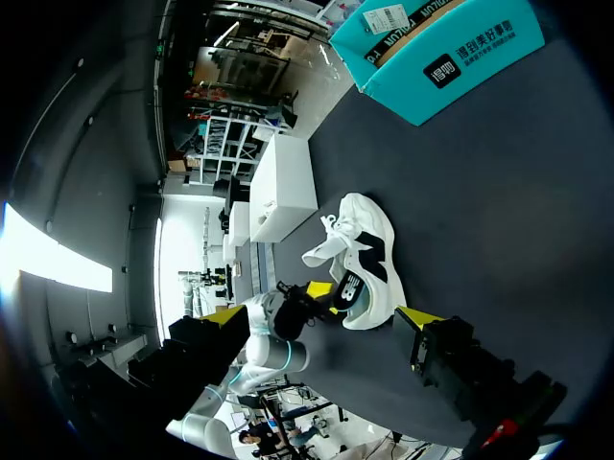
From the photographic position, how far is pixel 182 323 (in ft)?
0.22

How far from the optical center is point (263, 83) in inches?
162.19

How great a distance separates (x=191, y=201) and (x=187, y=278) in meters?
3.78

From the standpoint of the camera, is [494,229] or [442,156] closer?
[494,229]

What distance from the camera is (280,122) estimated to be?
9.820 ft

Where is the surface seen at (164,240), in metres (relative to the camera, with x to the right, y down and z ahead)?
(-3.772, 0.097, 3.766)

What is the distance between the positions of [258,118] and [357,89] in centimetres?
317.1

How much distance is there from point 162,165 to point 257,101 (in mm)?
3168

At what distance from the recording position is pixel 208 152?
3.37 meters

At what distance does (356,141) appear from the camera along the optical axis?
0.49 m

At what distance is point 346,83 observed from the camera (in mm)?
1787

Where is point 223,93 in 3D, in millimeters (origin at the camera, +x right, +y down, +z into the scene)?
(-1639, -2374, 2430)

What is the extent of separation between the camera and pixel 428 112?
285 mm

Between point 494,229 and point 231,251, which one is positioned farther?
point 231,251

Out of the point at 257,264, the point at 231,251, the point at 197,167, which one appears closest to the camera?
the point at 257,264

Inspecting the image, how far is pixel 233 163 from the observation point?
431.2 cm

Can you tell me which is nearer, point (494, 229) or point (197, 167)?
point (494, 229)

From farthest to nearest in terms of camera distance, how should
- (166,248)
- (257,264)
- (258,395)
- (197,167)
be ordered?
(197,167)
(166,248)
(258,395)
(257,264)

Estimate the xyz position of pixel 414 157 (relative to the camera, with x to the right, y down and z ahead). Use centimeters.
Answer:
(18.1, -15.3, 34.1)

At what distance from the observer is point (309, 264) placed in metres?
0.38

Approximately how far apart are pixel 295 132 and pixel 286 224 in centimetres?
270.5

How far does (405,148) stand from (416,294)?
290 mm

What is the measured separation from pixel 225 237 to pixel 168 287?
8.873 feet
